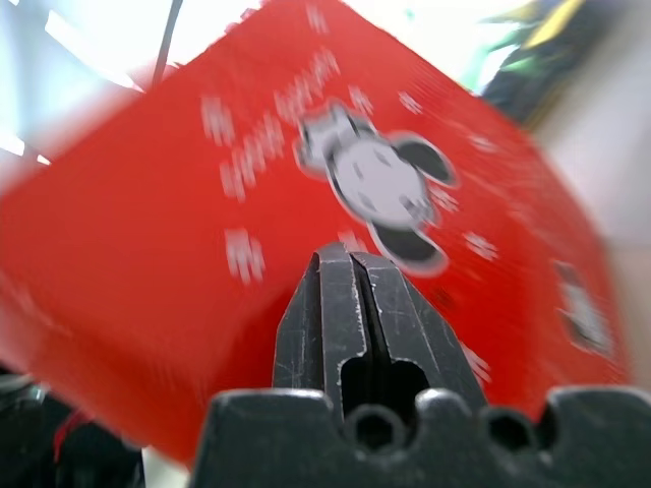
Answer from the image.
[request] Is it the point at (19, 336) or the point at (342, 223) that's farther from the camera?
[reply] The point at (342, 223), it's more distant.
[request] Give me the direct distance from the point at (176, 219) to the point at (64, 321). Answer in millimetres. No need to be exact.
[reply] Roughly 39mm in a straight line.
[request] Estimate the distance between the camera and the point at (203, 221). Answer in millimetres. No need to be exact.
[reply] Close to 114mm.
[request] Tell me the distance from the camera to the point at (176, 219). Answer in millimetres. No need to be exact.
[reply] It's roughly 112mm from the lens.
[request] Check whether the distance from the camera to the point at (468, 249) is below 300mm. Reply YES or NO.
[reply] YES
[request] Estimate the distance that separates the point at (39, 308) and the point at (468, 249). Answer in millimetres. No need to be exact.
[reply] The distance is about 144mm.
